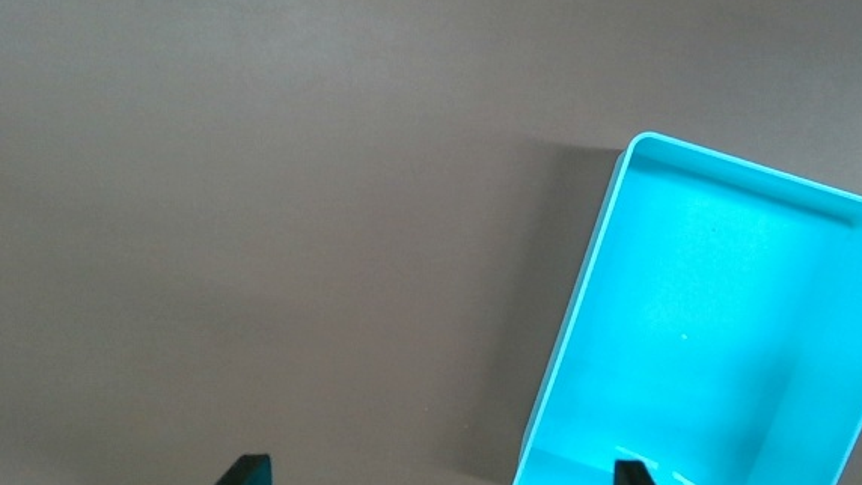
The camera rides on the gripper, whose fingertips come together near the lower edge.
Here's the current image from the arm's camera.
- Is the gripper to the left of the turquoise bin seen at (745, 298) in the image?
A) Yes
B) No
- A) Yes
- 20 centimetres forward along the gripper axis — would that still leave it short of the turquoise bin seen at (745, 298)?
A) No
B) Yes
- B) Yes
